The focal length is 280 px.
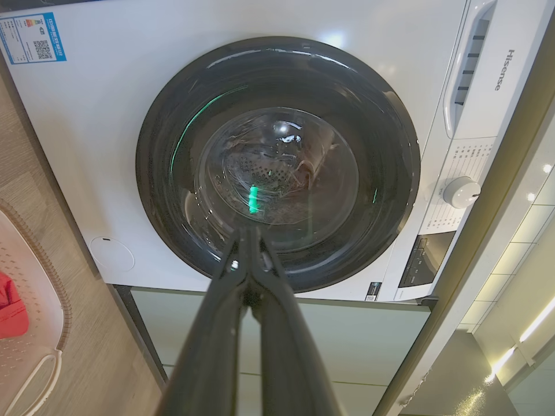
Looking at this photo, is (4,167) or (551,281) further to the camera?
(551,281)

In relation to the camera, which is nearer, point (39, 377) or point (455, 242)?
point (39, 377)

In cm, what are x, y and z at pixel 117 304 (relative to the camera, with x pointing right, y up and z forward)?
(-48.8, -29.7, 83.6)

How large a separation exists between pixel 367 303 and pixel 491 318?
106.9cm

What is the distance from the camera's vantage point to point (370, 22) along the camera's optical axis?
36.3 cm

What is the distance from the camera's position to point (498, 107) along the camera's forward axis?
1.374 feet

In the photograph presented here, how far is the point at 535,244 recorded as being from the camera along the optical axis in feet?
3.879

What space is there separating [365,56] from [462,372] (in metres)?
1.543

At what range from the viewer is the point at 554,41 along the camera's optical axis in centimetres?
37.0

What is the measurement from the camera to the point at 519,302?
1.251 meters

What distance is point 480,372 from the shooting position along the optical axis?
1.355 meters

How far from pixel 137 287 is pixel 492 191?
0.822 meters

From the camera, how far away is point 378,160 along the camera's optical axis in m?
0.455

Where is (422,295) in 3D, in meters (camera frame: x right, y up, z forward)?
(0.332, -0.200, 0.676)

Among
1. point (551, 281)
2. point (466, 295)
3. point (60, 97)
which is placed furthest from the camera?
point (551, 281)

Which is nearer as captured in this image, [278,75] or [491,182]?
[278,75]

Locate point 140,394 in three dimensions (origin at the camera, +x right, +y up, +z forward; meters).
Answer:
(-0.496, -0.682, 0.997)

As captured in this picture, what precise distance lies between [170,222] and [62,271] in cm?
31.7

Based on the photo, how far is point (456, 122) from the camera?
0.432 meters

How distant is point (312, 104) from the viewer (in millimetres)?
421

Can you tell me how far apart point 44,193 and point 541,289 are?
5.521 ft

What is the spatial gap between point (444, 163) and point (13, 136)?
75.0cm

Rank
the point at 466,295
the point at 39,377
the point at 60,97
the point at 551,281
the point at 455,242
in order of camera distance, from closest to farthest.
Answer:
the point at 39,377, the point at 60,97, the point at 455,242, the point at 466,295, the point at 551,281
